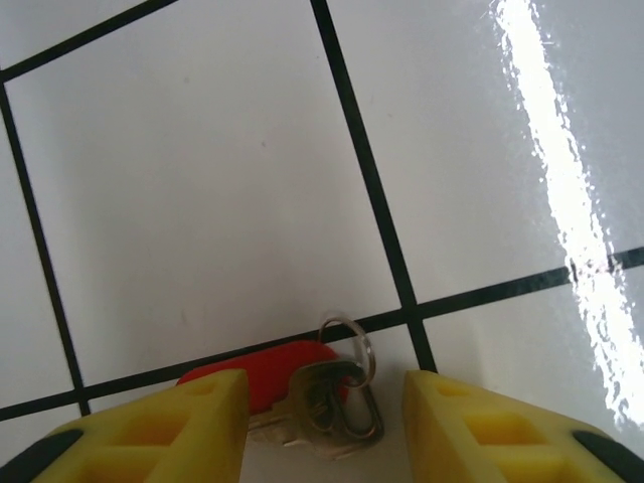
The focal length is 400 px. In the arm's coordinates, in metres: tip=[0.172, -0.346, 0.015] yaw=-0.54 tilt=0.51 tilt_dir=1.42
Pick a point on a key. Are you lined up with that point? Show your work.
Key: at (312, 411)
Going straight down, the gripper lands at: (330, 381)
Error right in the picture ≈ -0.005 m
Error up in the picture ≈ -0.008 m
Picture right, in the arm's axes = (cos(yaw), sin(yaw)) = (cos(-0.54), sin(-0.54)) = (0.858, -0.514)
Picture up, in the arm's axes = (-sin(yaw), cos(yaw)) = (0.514, 0.858)
Move = error right * picture right + error up * picture up = -0.005 * (0.858, -0.514) + (-0.008) * (0.514, 0.858) = (-0.008, -0.004) m
Target = tip + move = (0.172, -0.346) + (-0.008, -0.004) = (0.164, -0.350) m
Length of the move = sqrt((-0.008)^2 + (-0.004)^2) = 0.009 m
Lined up (within 0.02 m)? 0.009 < 0.02, so yes
